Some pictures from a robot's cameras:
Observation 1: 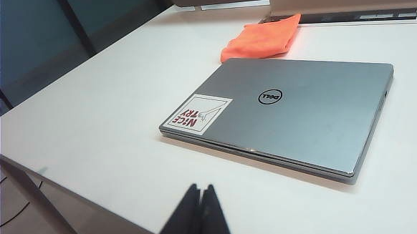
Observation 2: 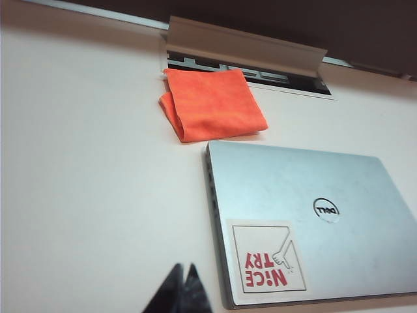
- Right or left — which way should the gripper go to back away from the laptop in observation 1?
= left
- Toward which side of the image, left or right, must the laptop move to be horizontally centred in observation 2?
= left
